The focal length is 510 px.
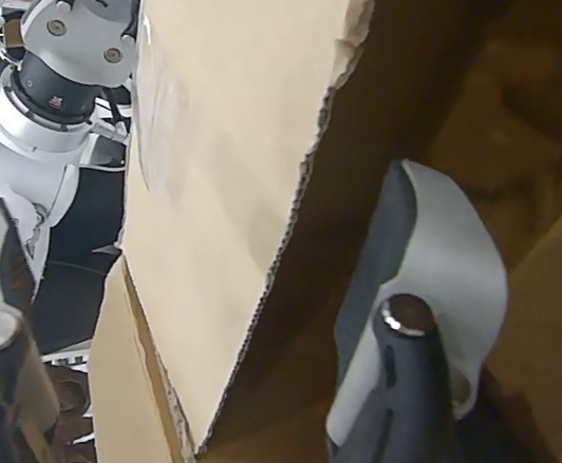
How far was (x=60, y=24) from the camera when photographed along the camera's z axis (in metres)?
0.291

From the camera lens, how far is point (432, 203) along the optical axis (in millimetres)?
99

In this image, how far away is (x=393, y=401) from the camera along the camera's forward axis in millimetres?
76

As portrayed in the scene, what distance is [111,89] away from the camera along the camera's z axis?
346 mm

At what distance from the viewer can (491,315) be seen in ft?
0.293

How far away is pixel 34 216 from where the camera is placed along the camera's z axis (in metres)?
0.384

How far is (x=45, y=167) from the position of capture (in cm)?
36.8

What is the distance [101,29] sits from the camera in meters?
0.297
